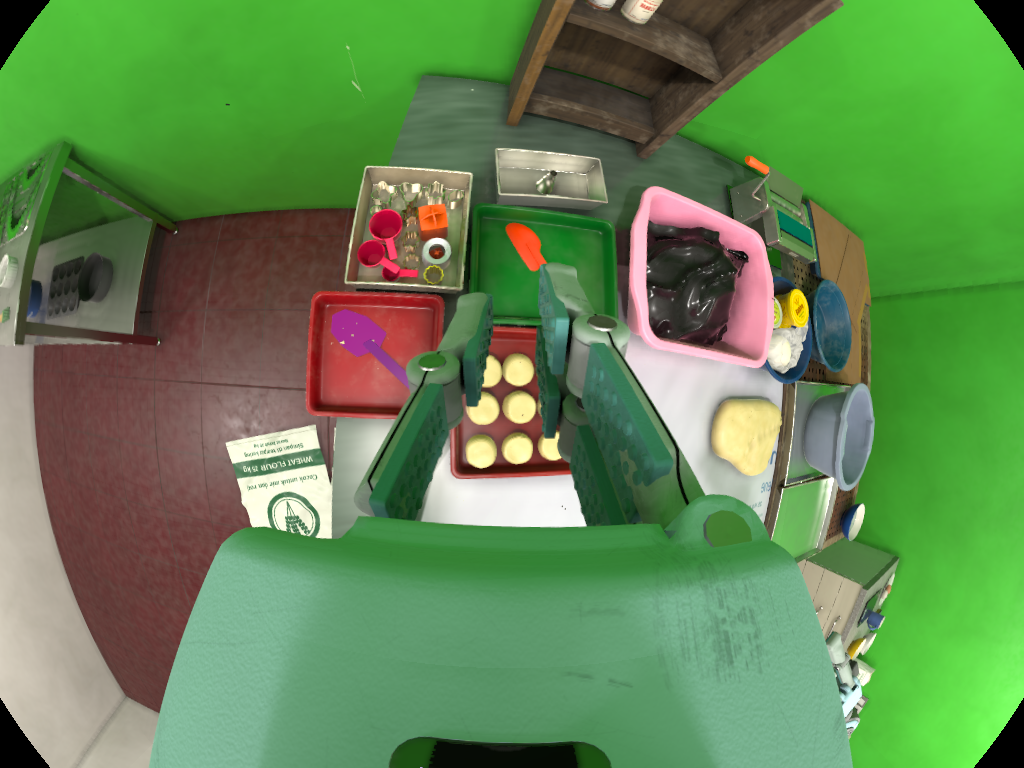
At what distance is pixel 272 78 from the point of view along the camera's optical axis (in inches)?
18.21

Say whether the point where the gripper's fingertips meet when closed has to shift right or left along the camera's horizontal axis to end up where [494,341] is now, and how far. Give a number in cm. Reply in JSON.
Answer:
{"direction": "left", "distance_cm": 3.0}

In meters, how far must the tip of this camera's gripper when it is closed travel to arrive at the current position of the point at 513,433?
0.48

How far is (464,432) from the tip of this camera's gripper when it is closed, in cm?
47.9

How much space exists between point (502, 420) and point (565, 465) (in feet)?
0.46

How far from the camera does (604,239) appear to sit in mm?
630

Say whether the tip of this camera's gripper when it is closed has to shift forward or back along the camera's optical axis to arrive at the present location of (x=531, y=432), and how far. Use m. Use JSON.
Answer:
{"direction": "forward", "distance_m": 0.488}

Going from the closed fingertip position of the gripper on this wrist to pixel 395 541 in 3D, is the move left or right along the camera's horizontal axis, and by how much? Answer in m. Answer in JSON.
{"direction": "left", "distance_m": 0.016}

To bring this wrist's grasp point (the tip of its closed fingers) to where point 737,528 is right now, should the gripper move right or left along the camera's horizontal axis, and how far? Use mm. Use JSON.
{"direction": "right", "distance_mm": 30}

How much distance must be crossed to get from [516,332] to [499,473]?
0.23 m

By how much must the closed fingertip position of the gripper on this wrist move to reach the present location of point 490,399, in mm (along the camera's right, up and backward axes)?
(-35, -42, -442)

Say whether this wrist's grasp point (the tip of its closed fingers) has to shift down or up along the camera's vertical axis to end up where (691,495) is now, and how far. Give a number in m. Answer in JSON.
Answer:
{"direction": "down", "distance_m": 0.036}

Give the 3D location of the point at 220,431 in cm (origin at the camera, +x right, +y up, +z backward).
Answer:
(-117.5, -19.1, -112.0)

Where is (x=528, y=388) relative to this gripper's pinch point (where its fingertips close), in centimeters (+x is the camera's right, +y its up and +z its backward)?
(2.7, -2.5, -48.4)

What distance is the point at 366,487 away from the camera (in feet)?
0.22

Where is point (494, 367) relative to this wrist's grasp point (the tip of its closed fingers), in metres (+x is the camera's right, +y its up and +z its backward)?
(-0.029, 0.009, -0.440)

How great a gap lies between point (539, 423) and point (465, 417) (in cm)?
12.8

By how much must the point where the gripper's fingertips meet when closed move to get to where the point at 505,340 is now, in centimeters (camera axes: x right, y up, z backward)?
(-1.2, 5.5, -47.2)

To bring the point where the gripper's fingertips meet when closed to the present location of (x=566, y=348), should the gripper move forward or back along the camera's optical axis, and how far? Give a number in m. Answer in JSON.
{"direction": "back", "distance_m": 0.023}

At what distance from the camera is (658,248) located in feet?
2.00
